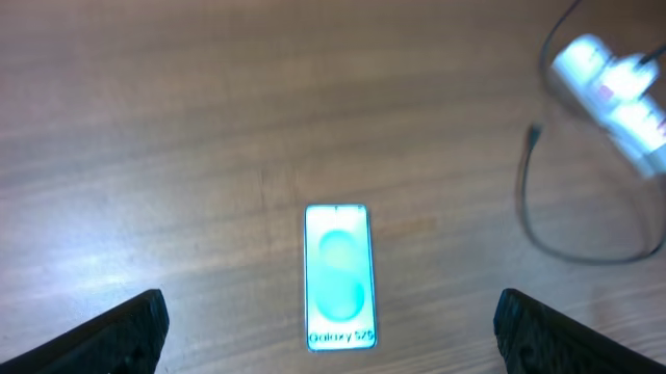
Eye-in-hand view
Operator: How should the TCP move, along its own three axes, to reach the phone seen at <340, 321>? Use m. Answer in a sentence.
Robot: In the gripper's own frame, the offset from the fingertips to the phone seen at <340, 321> is 0.008 m right, 0.201 m down and 0.177 m forward.
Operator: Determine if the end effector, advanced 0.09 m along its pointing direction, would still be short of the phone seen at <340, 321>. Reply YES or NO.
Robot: YES
